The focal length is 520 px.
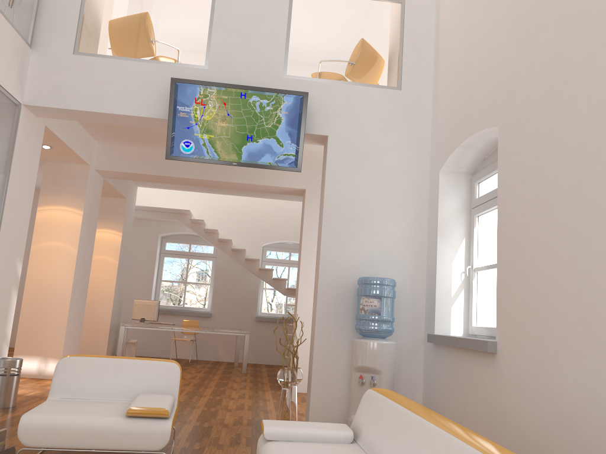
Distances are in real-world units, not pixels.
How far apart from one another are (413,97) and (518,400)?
3.48 m

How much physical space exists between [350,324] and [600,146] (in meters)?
3.09

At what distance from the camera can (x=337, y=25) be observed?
19.1ft

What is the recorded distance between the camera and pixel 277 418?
16.8ft

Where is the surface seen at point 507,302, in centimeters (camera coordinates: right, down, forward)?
(142, 53, 364)

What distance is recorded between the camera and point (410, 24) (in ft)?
19.3

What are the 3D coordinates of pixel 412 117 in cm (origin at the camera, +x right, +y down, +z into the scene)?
(119, -119, 571)

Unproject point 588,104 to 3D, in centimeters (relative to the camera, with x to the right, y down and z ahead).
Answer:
(158, -68, 291)

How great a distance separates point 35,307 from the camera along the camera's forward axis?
23.5 feet

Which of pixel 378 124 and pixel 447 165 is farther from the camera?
pixel 378 124

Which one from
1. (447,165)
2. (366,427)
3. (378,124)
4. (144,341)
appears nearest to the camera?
(366,427)

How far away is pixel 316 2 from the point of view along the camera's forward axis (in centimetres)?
586

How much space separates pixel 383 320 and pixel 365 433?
1939mm

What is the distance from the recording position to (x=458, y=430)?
2129 millimetres

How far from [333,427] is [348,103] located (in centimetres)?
358

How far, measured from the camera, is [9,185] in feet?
17.1

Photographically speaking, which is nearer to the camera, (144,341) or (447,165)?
(447,165)

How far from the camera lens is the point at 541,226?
329 centimetres

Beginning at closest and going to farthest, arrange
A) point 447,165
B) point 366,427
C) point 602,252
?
point 602,252 → point 366,427 → point 447,165

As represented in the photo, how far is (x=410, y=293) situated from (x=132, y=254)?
7.77 metres

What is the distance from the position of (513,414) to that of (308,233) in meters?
4.78

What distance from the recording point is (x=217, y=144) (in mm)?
5352
